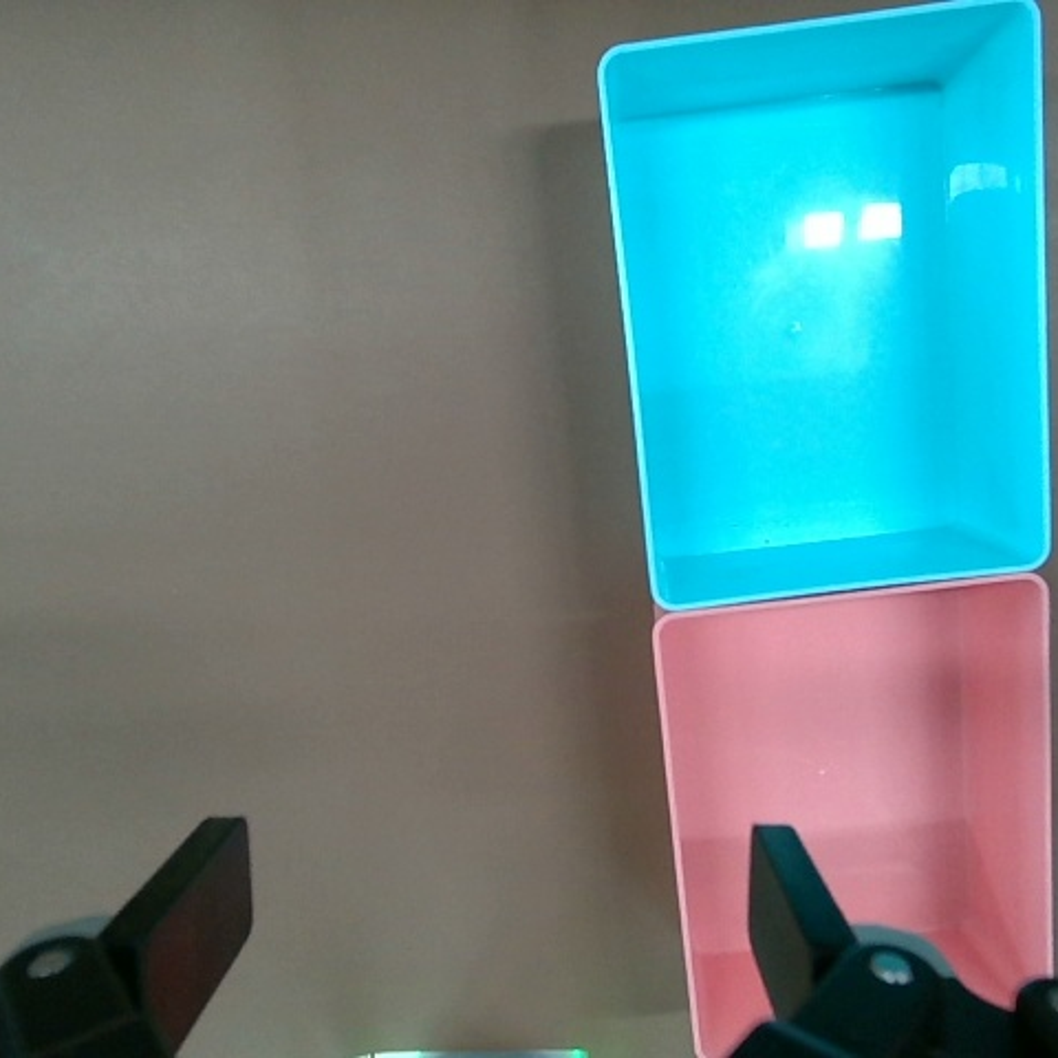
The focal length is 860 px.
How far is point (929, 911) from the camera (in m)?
0.660
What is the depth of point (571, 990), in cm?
67.3
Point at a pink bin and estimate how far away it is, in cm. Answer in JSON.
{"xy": [856, 818], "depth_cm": 64.7}
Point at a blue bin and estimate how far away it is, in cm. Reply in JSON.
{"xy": [834, 289], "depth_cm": 58.1}
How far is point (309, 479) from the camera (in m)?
0.605
